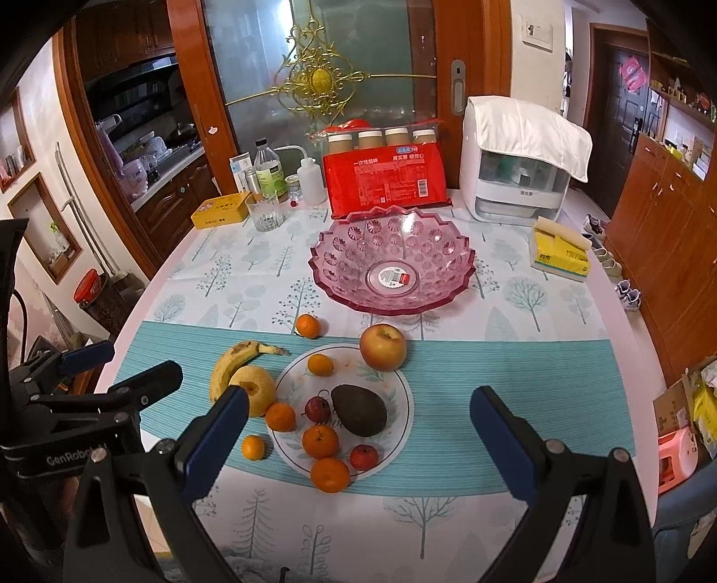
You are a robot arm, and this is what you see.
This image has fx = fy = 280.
Q1. what's the real distance the spot at pixel [267, 297] to the spot at pixel [299, 384]
[inches] Roughly is fine.
A1. Roughly 8 inches

Q2. Which is closest to the camera between the spot at pixel [216, 421] and the spot at pixel [313, 398]?
A2. The spot at pixel [216, 421]

Q3. How far is the spot at pixel [243, 450] away from the spot at pixel [313, 398] in inches? Roughly is fine.
A3. Roughly 5 inches

Q4. What's the range from the camera to the spot at pixel [267, 297] in inches? Roughly is fine.
A4. Roughly 20 inches

Q5. Please tell me the depth of the spot at pixel [243, 450] as seen from the camera. [inches] Roughly is fine.
A5. Roughly 12 inches

Q6. How far off is the spot at pixel [227, 254] from whoever took this picture in inches? Roughly is fine.
A6. Roughly 24 inches

